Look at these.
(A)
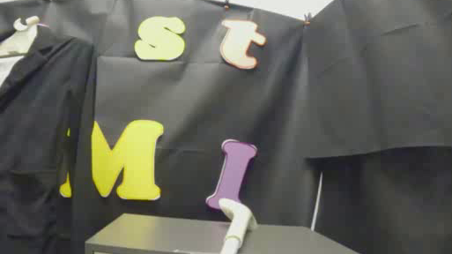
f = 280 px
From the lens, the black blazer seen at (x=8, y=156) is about 0.439 metres away.
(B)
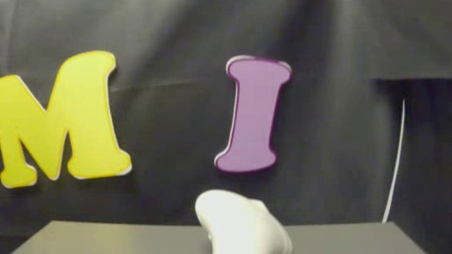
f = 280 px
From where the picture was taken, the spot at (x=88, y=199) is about 0.566 metres away.
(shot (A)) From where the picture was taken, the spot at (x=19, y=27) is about 0.567 metres away.
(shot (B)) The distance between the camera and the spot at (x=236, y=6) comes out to 0.559 metres.
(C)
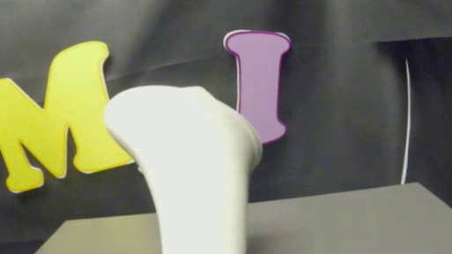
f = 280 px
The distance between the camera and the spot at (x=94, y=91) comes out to 0.530 metres.
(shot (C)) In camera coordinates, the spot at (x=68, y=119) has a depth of 0.529 metres.
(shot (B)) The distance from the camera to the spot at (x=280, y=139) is 0.598 metres.
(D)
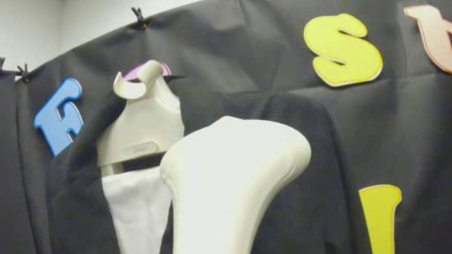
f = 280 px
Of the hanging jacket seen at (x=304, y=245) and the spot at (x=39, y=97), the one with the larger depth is the spot at (x=39, y=97).
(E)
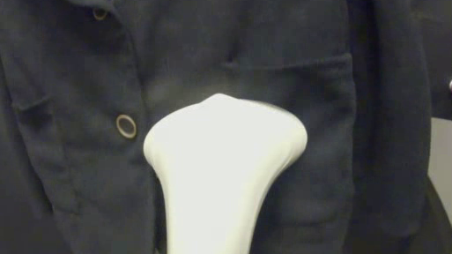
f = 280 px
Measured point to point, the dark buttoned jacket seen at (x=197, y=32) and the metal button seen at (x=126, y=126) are 0.103 metres apart.
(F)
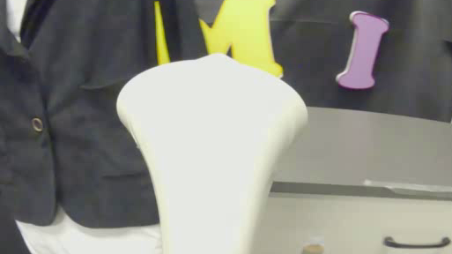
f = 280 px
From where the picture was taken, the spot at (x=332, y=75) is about 0.782 metres away.
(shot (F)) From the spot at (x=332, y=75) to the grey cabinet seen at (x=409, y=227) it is 0.580 metres.
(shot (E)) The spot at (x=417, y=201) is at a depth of 0.200 metres.
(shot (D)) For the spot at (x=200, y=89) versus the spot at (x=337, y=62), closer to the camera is the spot at (x=200, y=89).
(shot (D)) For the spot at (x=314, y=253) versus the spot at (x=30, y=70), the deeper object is the spot at (x=30, y=70).
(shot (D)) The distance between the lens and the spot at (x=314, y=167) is 0.263 metres.
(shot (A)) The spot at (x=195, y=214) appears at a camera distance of 0.947 metres.
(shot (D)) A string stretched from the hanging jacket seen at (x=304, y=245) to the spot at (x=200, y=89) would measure 0.219 metres.
